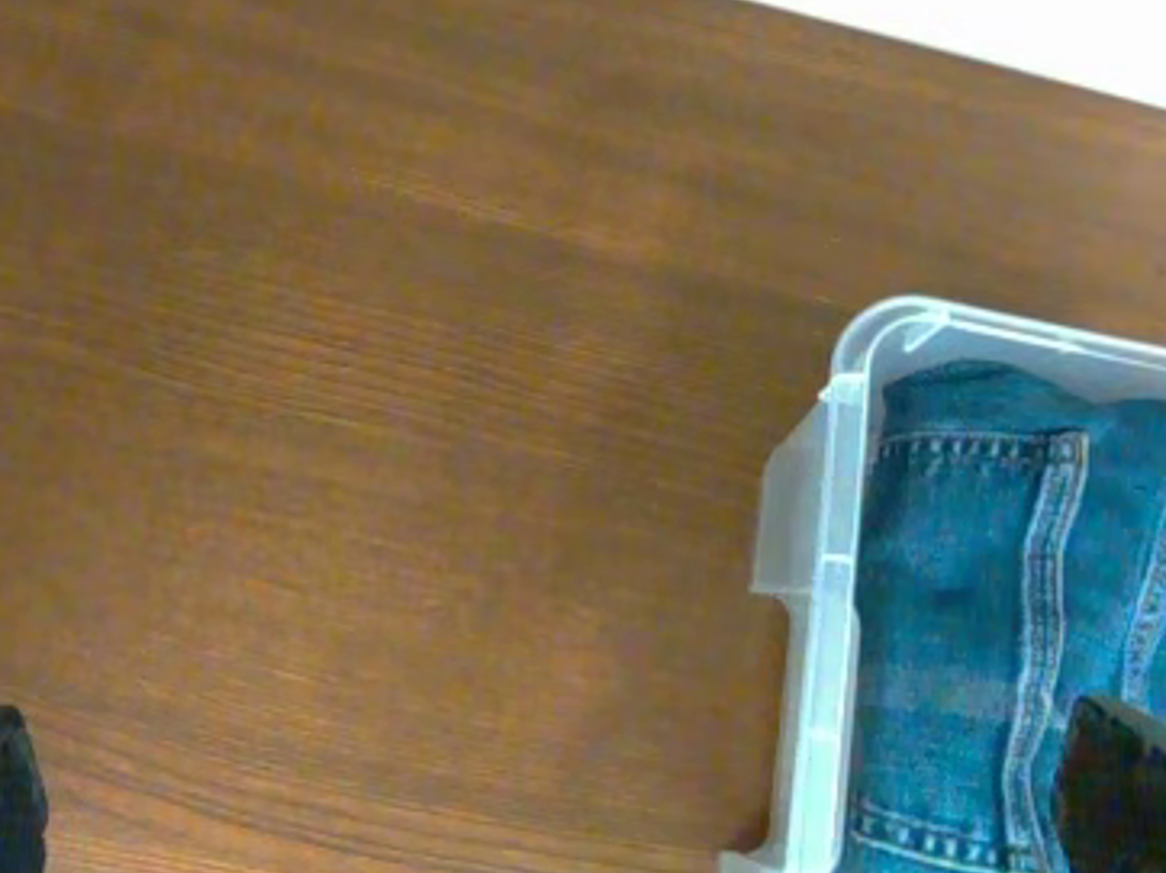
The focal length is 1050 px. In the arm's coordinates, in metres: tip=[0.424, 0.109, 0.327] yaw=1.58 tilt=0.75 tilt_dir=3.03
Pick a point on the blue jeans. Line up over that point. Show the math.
Blue jeans: at (1128, 549)
Spot straight below the gripper: (460, 709)
Gap right in the image ≈ 0.213 m
Gap up in the image ≈ 0.053 m
Image right, in the arm's axes = (cos(yaw), sin(yaw)) = (cos(1.58), sin(1.58)) = (-0.009, 1.000)
Image up, in the arm's axes = (-sin(yaw), cos(yaw)) = (-1.000, -0.009)
Move = gap right * image right + gap up * image up = 0.213 * (-0.009, 1.000) + 0.053 * (-1.000, -0.009) = (-0.055, 0.213) m
Target = tip + move = (0.424, 0.109) + (-0.055, 0.213) = (0.369, 0.322) m
Distance to move = sqrt((-0.055)^2 + 0.213^2) = 0.220 m
Already lined up (within 0.02 m)? 0.220 >= 0.02, so no
